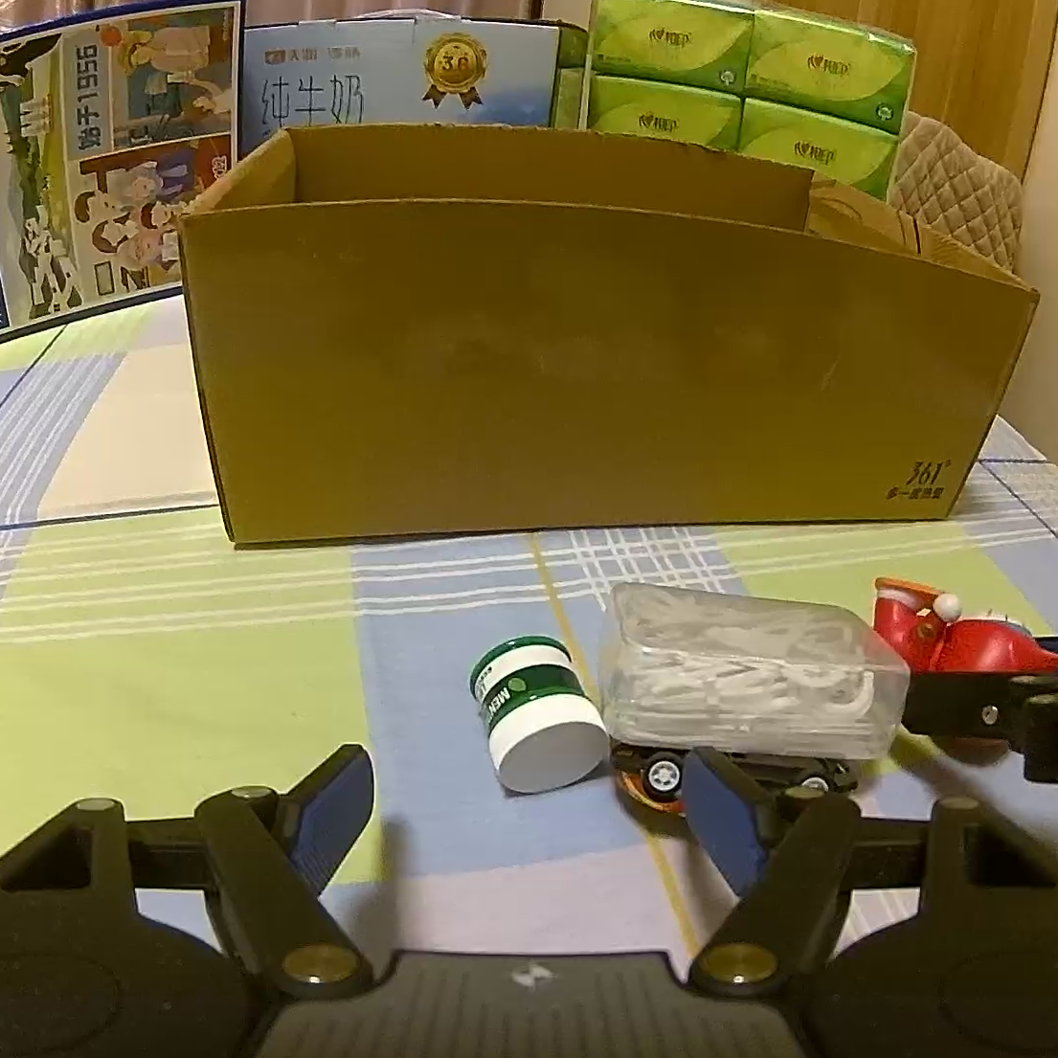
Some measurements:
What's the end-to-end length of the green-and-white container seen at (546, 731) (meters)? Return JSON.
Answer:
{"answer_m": 0.043}
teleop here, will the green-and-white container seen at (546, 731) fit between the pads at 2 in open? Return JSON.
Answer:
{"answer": true}
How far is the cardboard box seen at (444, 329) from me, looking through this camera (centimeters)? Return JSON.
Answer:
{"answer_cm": 21.1}
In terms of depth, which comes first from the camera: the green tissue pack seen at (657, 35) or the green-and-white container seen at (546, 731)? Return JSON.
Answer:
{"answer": "green-and-white container"}
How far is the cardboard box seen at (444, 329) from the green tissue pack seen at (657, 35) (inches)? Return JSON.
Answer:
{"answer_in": 17.8}
